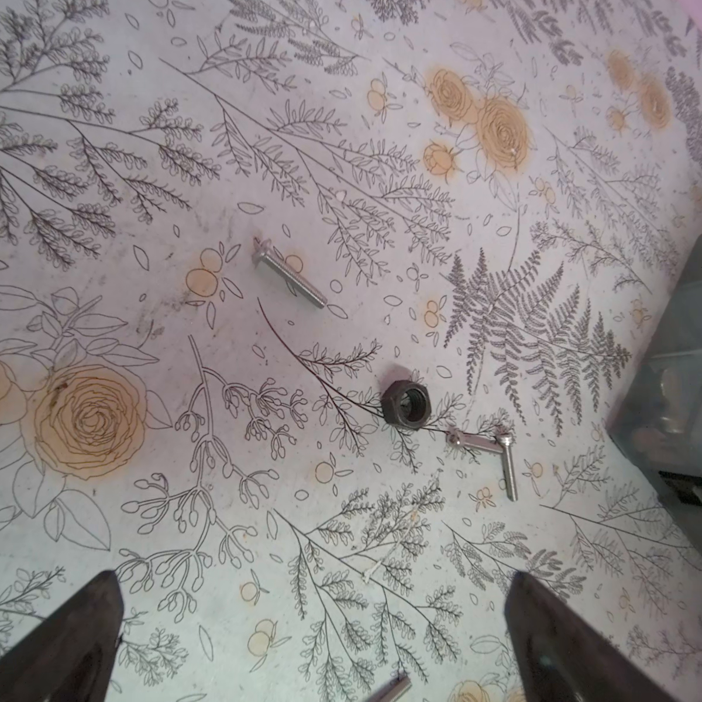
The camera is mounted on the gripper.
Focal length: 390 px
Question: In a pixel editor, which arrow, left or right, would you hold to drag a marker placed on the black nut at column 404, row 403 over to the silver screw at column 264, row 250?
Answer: left

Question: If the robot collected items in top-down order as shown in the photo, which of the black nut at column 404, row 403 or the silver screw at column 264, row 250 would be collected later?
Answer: the black nut

